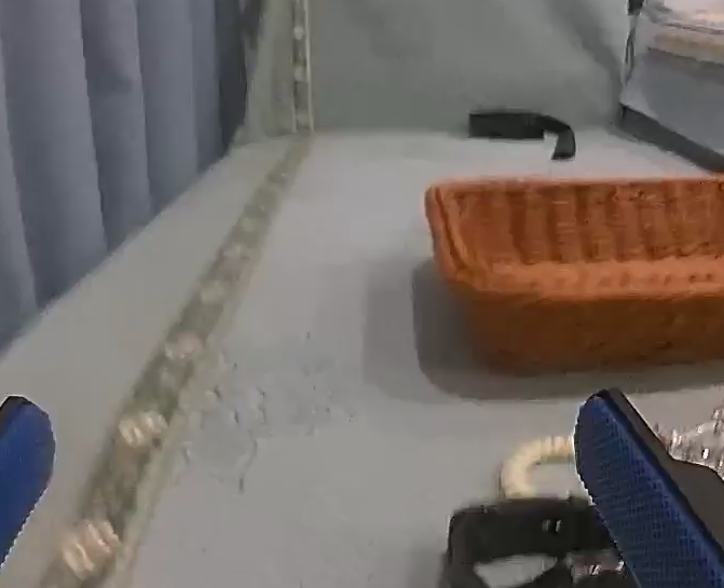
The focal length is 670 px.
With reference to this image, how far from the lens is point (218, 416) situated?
0.251 metres

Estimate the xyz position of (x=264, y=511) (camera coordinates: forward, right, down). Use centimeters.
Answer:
(20.3, -3.0, 7.0)

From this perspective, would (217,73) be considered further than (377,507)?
Yes

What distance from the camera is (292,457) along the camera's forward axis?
0.227m

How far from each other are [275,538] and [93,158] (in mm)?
591

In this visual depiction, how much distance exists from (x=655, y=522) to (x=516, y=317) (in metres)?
0.181

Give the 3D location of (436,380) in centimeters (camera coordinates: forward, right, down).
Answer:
(26.6, 3.0, 3.5)

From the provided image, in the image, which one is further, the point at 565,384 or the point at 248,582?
the point at 565,384

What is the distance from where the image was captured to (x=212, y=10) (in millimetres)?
1155

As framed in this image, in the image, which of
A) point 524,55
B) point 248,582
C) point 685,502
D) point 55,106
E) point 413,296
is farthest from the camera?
point 524,55

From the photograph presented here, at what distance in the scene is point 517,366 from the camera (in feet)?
0.915

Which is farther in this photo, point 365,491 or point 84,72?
point 84,72

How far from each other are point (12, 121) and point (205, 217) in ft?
0.894

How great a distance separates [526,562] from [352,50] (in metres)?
1.109

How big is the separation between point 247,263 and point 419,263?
0.328ft

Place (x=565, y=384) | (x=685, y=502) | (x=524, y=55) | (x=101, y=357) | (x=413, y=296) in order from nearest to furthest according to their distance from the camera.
(x=685, y=502) < (x=565, y=384) < (x=101, y=357) < (x=413, y=296) < (x=524, y=55)

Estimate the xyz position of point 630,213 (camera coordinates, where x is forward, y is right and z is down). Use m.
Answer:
(0.398, 0.172, -0.048)

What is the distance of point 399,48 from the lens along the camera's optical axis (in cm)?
114.8

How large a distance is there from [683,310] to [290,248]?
0.232m

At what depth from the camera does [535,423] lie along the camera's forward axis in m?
0.235

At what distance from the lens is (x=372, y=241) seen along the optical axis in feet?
1.319

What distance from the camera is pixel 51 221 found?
624mm

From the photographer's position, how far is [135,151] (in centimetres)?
76.7
